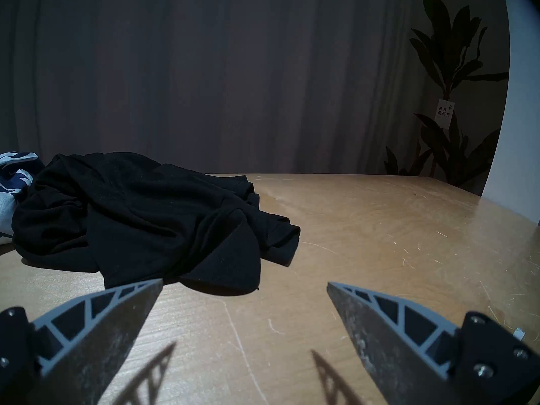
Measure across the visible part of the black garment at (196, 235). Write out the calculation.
Real size ≈ 26.3 cm
Endpoints: (23, 200), (293, 256)
Size in the image = √((293 - 23)² + (256 - 200)²) = 276 px
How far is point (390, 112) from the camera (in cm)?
123.3
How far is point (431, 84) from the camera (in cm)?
123.2
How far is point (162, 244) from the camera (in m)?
0.190
